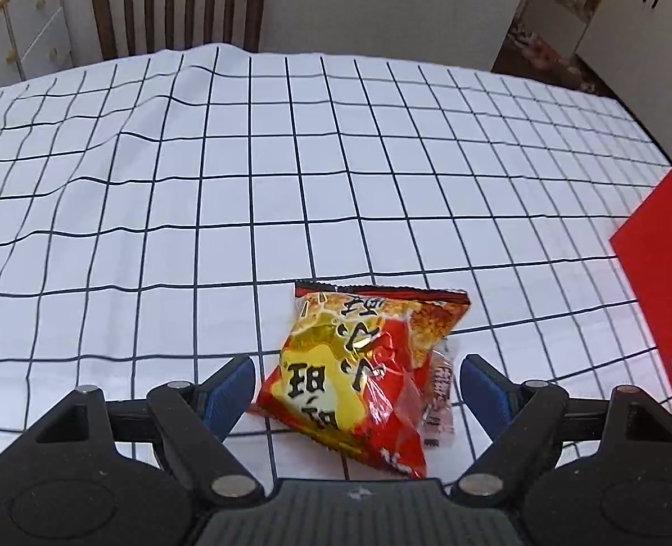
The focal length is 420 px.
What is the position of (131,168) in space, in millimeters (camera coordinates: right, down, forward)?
(-157, -78, 288)

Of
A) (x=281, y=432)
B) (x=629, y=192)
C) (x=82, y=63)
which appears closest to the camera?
(x=281, y=432)

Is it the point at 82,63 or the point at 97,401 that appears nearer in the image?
the point at 97,401

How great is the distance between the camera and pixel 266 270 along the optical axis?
0.860ft

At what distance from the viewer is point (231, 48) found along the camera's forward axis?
37.5 cm

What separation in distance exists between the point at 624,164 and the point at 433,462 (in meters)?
0.420

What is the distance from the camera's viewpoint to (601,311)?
0.283 meters

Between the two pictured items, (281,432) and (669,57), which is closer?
(281,432)

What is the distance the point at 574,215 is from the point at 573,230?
2.0cm

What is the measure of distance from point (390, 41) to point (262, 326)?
106.5cm

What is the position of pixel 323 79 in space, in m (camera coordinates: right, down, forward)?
(-0.014, -0.188, 0.381)

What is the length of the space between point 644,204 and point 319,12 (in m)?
0.939

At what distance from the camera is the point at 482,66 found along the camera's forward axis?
3.827ft

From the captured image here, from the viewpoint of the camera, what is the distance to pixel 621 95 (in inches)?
68.35

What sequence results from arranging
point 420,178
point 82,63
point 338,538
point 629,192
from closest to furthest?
point 338,538 → point 420,178 → point 629,192 → point 82,63

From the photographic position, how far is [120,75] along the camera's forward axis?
34.7cm

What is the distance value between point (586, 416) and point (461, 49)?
4.195 ft

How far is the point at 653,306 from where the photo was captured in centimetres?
27.7

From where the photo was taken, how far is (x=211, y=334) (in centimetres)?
23.3

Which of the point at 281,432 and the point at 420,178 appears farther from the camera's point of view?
the point at 420,178

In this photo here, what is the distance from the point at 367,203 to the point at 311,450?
17.6 centimetres

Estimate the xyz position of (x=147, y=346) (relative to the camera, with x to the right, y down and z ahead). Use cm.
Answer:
(-10.8, 4.2, 22.2)

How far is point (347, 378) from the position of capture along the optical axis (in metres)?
0.169
